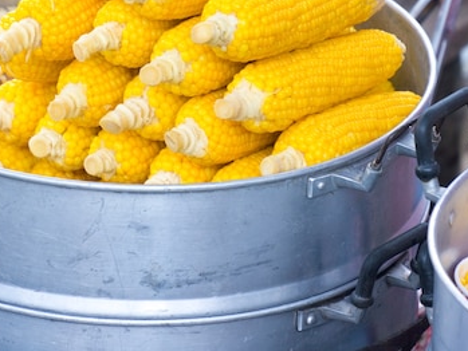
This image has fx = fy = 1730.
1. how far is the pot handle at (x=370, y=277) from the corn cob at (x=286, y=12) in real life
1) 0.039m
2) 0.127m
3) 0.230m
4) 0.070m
3)
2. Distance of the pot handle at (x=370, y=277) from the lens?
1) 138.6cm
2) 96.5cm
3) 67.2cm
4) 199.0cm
1)
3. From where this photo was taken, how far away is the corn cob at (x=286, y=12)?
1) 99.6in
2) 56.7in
2)
